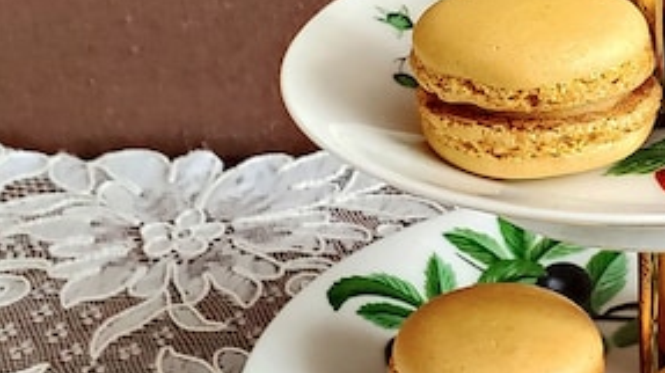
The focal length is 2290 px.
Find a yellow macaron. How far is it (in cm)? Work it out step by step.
Pixel: (534, 77)
Edges: (413, 75), (656, 79)
Span in the image = sqrt((656 - 413)**2 + (79 - 75)**2) = 243 px
True span ~ 4.5 cm
Distance = focal length * true span / span in the image = 2290 * 4.5 / 243 = 42.4 cm
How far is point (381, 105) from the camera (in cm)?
45.4
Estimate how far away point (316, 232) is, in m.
0.59
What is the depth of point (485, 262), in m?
0.55
